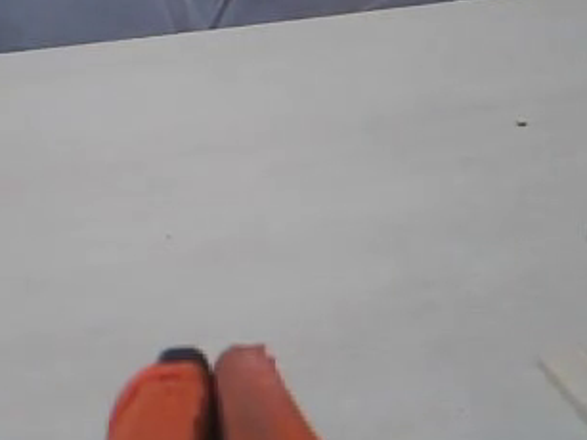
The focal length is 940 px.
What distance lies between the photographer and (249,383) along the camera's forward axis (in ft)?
0.35

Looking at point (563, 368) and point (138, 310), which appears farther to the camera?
point (138, 310)

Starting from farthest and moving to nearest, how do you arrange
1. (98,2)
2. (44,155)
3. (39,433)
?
(98,2), (44,155), (39,433)

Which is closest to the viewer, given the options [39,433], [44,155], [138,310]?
[39,433]

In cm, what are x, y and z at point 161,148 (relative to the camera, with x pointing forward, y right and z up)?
(53.7, -7.6, 4.1)

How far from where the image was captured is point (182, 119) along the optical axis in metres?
0.56

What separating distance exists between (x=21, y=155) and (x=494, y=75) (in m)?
0.30

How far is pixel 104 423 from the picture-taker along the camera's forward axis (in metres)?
0.36

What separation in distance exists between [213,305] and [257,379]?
31.6 centimetres

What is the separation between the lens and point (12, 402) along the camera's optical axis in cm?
37.2

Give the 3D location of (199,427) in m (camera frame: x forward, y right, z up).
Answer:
(0.095, -0.009, -0.021)

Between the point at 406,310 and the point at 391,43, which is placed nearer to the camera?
the point at 406,310

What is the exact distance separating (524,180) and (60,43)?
0.47 meters

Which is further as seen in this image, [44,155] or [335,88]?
[335,88]

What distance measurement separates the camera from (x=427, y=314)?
1.364 ft

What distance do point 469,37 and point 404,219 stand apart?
0.23 m

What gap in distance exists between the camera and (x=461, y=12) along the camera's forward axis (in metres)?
0.70

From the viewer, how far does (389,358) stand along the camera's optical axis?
1.291 ft

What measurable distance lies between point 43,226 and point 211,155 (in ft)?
0.35

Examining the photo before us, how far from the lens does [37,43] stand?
2.659ft

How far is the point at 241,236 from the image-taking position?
464mm

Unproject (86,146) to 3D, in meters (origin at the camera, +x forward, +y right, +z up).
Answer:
(0.540, -0.121, 0.043)

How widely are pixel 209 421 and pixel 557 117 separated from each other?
498 mm
